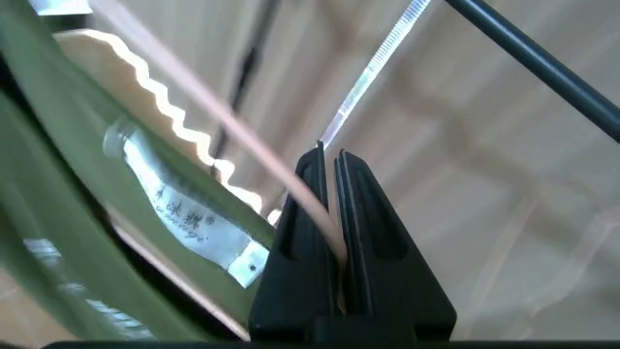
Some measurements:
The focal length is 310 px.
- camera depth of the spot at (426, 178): 0.75m.
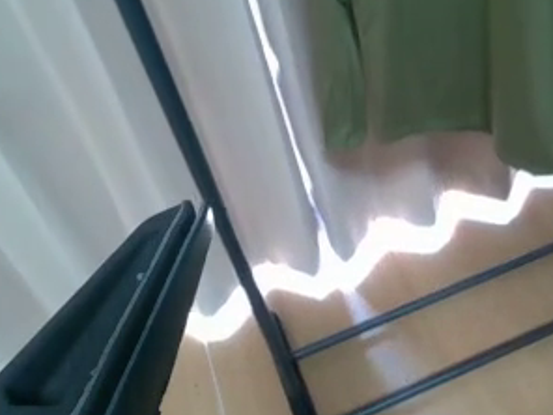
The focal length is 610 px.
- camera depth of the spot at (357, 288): 1.22m.
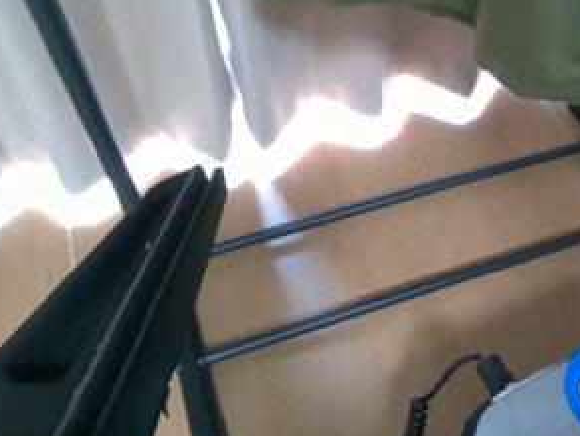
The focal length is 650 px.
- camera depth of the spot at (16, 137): 0.96m.
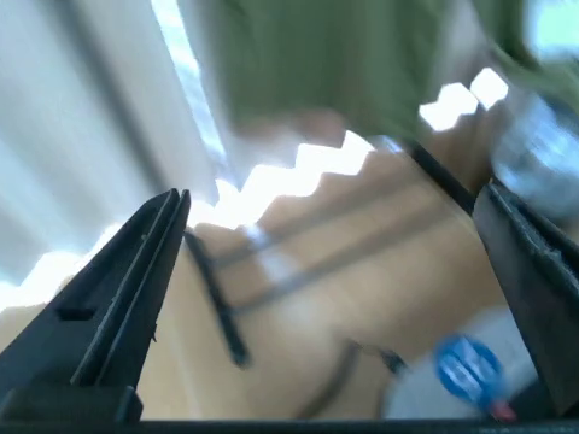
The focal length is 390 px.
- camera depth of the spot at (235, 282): 1.07m.
